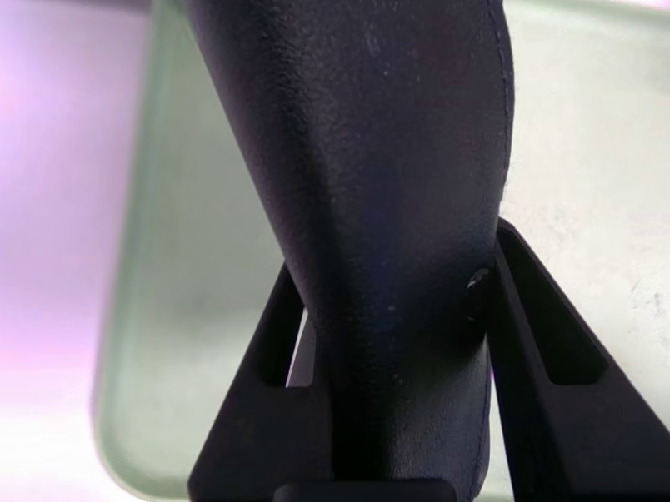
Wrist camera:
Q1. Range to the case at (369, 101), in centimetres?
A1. 6.4 cm

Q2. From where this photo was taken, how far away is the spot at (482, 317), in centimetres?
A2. 9.9 cm

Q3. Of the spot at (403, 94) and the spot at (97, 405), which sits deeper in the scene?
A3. the spot at (97, 405)

